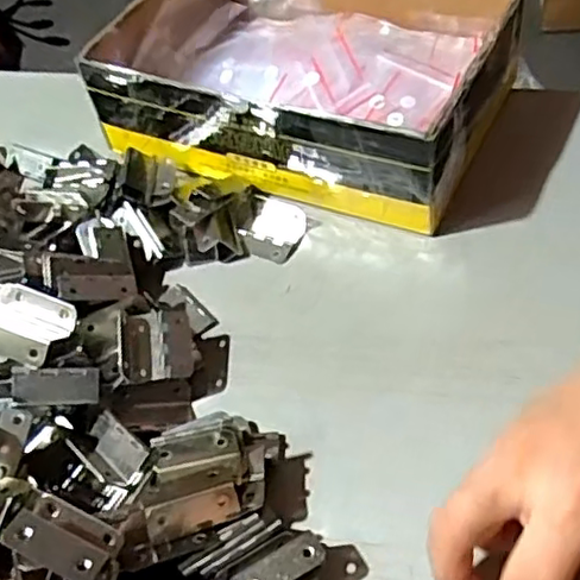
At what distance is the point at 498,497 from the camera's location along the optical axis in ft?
0.898

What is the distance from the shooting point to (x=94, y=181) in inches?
19.42

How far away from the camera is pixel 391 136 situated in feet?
1.331

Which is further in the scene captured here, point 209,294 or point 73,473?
point 209,294

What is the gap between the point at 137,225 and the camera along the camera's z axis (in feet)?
1.530

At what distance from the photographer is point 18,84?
0.615 metres

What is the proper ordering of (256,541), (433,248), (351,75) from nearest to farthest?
1. (256,541)
2. (433,248)
3. (351,75)

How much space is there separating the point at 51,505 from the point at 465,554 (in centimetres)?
17.6

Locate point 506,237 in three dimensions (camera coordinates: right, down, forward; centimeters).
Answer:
(13.4, -3.2, 44.1)

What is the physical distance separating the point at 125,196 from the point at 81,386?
146mm

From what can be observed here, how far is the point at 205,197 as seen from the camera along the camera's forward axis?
46.5cm

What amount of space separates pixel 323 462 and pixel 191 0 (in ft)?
1.235

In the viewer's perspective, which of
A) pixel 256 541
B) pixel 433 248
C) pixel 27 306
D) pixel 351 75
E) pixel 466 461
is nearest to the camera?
pixel 256 541

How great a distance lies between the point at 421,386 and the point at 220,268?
0.152m

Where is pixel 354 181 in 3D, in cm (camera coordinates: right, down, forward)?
(4.0, -6.5, 44.2)

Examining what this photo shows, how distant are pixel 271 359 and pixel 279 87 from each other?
206 millimetres

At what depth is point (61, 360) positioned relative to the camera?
38.4cm

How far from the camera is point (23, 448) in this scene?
1.129 feet

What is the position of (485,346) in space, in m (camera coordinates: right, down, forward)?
(0.107, 0.031, 0.389)

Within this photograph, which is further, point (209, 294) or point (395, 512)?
point (209, 294)

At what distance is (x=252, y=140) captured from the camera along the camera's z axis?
0.462 metres

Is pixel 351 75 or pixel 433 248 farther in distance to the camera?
pixel 351 75

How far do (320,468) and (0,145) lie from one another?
36.9 cm
